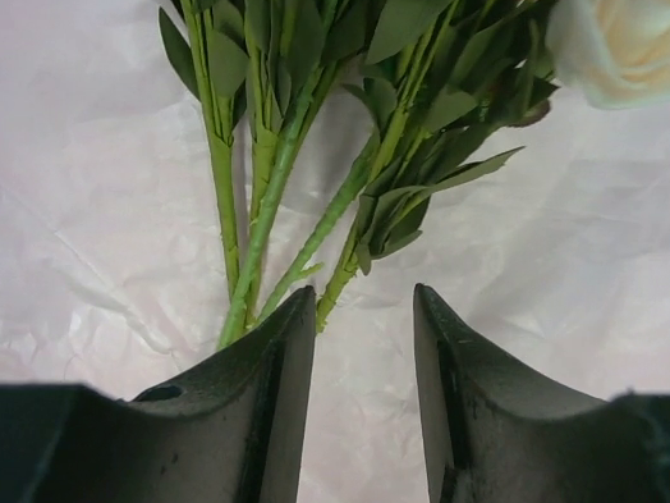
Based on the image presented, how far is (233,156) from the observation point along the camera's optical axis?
0.220m

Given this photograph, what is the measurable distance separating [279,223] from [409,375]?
111 millimetres

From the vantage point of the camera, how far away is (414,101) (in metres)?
0.156

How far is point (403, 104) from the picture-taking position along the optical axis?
155mm

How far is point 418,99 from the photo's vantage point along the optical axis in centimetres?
15.6

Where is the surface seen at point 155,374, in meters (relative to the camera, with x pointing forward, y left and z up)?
(0.273, 0.095, -0.065)

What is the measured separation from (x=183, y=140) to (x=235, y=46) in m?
0.064

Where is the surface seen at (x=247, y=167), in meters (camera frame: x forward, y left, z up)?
(0.222, 0.038, 0.037)

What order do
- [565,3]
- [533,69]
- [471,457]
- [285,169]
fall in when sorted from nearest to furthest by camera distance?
[471,457] < [565,3] < [533,69] < [285,169]

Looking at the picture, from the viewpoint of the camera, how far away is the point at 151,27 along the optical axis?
19.9 cm

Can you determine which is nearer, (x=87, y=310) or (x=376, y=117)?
(x=376, y=117)

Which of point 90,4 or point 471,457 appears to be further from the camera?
point 90,4

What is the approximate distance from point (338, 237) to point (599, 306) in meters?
0.140

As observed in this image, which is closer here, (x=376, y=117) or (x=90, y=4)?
(x=376, y=117)

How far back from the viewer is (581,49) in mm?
115

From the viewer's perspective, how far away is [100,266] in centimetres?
24.7

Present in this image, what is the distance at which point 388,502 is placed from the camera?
31.5cm

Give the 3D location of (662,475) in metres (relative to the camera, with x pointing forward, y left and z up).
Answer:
(0.030, -0.020, -0.014)

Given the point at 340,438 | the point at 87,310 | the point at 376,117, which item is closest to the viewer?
the point at 376,117

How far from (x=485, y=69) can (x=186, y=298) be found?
0.585ft

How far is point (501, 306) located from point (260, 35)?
17.4 cm

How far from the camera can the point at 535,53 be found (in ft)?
0.434

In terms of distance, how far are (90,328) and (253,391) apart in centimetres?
21.4
